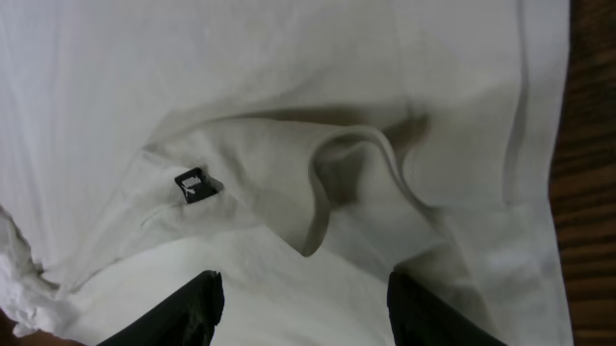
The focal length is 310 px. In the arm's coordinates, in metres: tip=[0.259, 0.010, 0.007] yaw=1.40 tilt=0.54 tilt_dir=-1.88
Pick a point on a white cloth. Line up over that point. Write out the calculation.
White cloth: at (437, 71)
Spot straight below the gripper: (333, 253)
Gap right in the image ≈ 0.027 m
Gap up in the image ≈ 0.062 m
Image right, in the arm's axes = (cos(yaw), sin(yaw)) = (cos(1.40), sin(1.40)) = (0.170, 0.985)
Image up, in the arm's axes = (-sin(yaw), cos(yaw)) = (-0.985, 0.170)
Move = gap right × image right + gap up × image up = 0.027 × (0.170, 0.985) + 0.062 × (-0.985, 0.170) = (-0.056, 0.037) m
New position = tip + move = (0.259, 0.010) + (-0.056, 0.037) = (0.203, 0.047) m
Length of the move = √((-0.056)² + 0.037²) = 0.067 m
Lined up before moving (within 0.02 m)? 0.067 ≥ 0.02, so no
